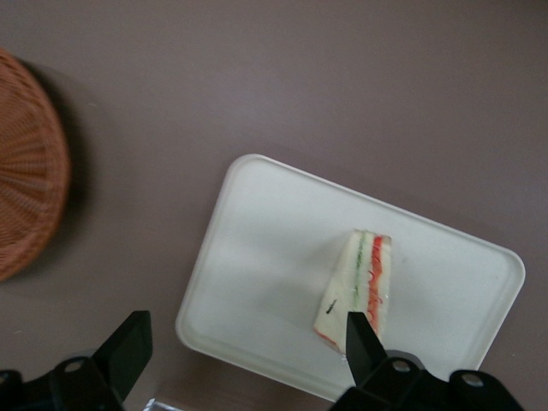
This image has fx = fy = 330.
- Work out how far point (126, 56) is from the tray near (257, 257). A rough figure will do. Reply in plain English.
- I'd say 29 centimetres.
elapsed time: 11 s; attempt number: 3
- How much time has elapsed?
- 11 seconds have elapsed.
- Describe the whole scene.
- A white rectangular tray with rounded corners lies on a plain brownish-grey surface, with a wrapped wedge-shaped sandwich on it. Part of a round reddish-brown wicker basket shows at the left edge. Two black gripper fingers reach in from the bottom of the view.
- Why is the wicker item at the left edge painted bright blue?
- It isn't blue; the wicker item is reddish-brown.
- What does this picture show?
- It shows a gripper's view of a sandwich on a white tray, with part of a wicker basket off to the left.
- What's the distance to the tray near (257, 257) from the camera position? A rough figure will do. Reply in plain English.
- About 42 centimetres.
- I need the actual distance from point (109, 146) to point (525, 181), not the on-screen one. A rough figure will do. Reply in plain English.
- I get 50 centimetres.
